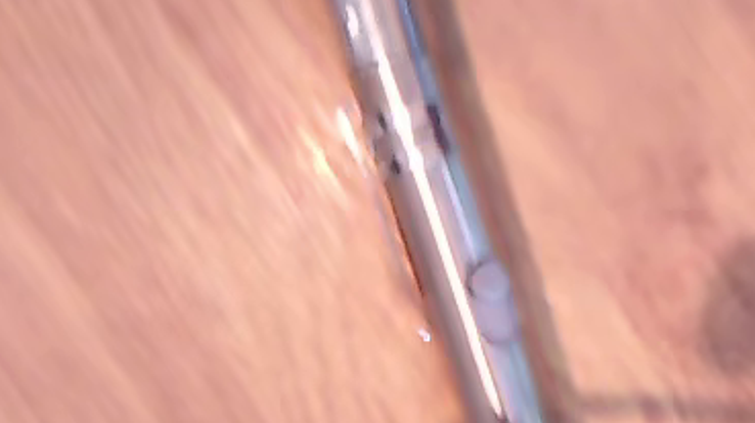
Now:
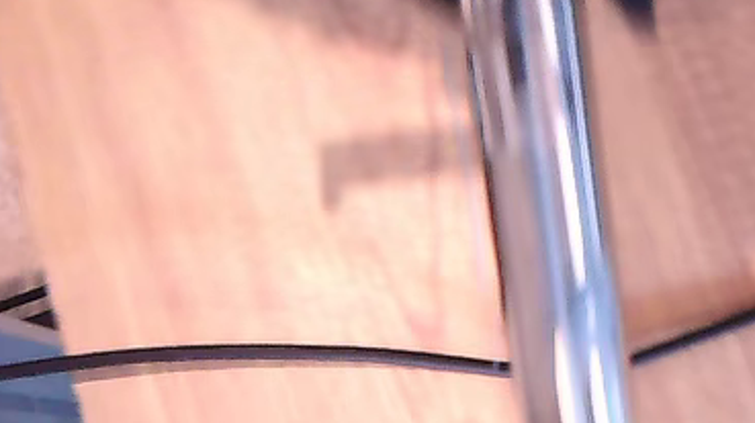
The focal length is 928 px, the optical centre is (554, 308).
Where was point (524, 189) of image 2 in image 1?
moved
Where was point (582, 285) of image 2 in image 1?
moved
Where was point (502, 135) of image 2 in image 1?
moved
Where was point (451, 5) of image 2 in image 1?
moved
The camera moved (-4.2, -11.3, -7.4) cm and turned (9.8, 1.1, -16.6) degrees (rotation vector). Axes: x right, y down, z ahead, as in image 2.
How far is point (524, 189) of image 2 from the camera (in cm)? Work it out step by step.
Same point in image 1: it moved, so can't triangulate
Depth by eye ≈ 11.7 cm
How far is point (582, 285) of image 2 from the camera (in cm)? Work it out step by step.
Same point in image 1: it moved, so can't triangulate
Depth by eye ≈ 11.8 cm
